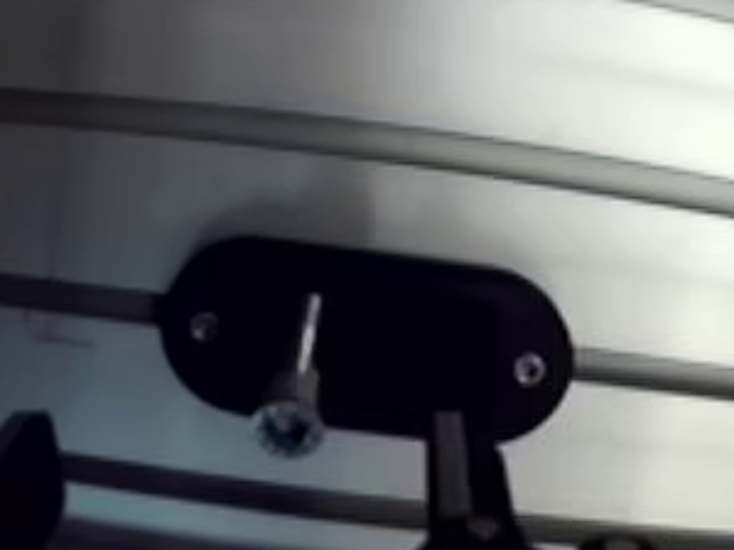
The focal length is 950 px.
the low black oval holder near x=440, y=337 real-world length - 10.4 centimeters.
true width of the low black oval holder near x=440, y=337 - 4.4 centimeters.
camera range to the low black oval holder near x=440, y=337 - 23.2 centimeters.
